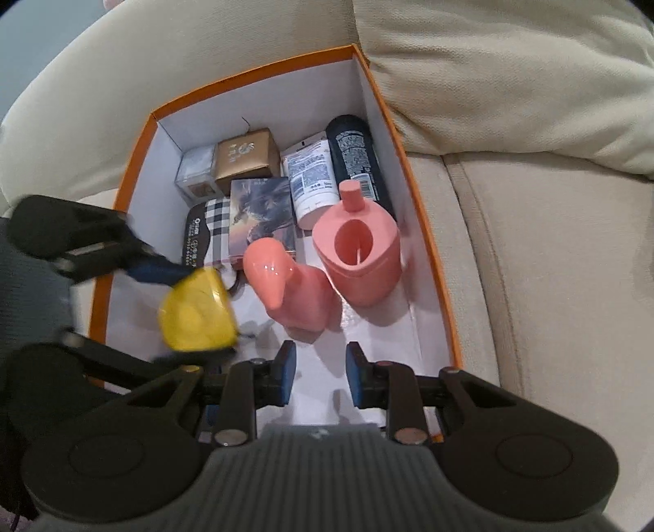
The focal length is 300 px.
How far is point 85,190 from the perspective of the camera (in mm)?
432

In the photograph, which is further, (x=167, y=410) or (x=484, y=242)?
(x=484, y=242)

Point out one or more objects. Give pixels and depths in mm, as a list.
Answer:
- cushion (510, 73): 178 mm
- beige sofa (551, 245): 201 mm
- picture box (261, 213): 246 mm
- plaid case (204, 233): 261 mm
- gold box (245, 157): 257 mm
- white tube (310, 184): 255 mm

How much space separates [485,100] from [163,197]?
0.31 m

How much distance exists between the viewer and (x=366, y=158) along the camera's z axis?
0.804 feet

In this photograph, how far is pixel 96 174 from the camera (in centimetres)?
40.8

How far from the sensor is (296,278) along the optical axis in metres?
0.17

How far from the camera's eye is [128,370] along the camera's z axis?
11.1 centimetres

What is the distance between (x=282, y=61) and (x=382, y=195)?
14.1cm

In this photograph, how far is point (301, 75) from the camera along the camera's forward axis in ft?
0.72

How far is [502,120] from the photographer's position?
0.21 m

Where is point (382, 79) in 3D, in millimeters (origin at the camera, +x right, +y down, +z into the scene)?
(57, -187, 237)

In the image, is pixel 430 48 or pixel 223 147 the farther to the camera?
pixel 223 147

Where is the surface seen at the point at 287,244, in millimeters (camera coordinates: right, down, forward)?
(-27, -28, 238)

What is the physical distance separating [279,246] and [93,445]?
5.08 inches

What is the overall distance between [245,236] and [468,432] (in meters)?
0.22

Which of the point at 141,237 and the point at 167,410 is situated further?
the point at 141,237

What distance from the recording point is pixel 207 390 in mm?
81
